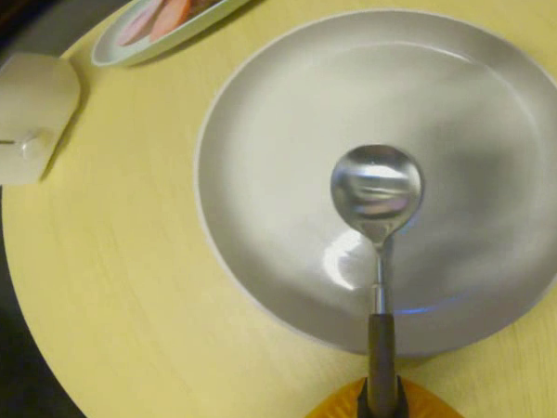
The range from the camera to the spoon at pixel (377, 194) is 14.3 cm.
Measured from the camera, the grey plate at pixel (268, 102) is 16.7 cm away.
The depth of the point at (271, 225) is 16.5 cm.
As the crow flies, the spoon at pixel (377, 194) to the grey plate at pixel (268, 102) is 8.7 cm.
